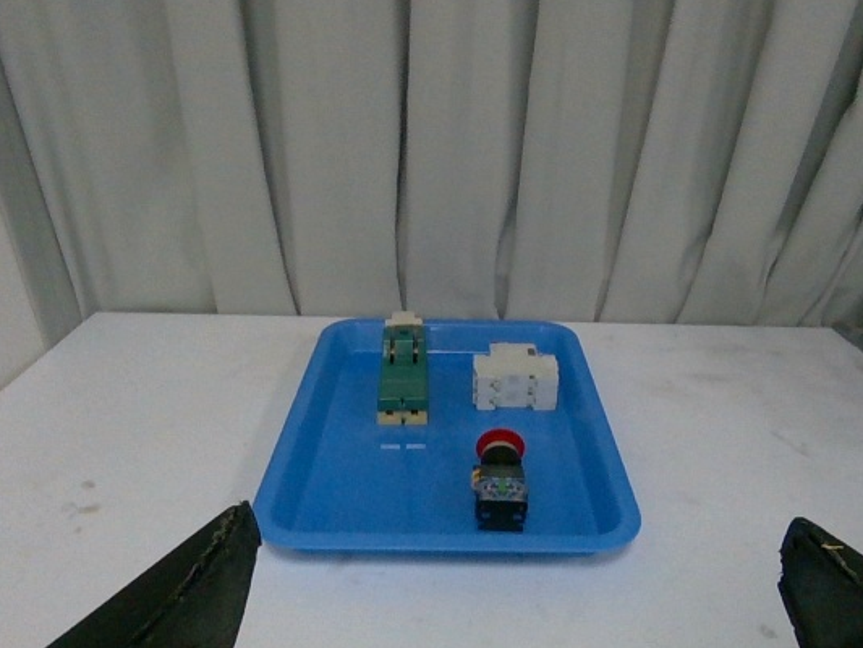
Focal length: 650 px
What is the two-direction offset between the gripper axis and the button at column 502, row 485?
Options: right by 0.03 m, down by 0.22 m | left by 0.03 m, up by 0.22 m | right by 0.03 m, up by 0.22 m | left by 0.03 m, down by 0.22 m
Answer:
right by 0.03 m, down by 0.22 m
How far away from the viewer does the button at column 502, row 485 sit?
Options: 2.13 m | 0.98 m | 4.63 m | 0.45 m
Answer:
0.45 m
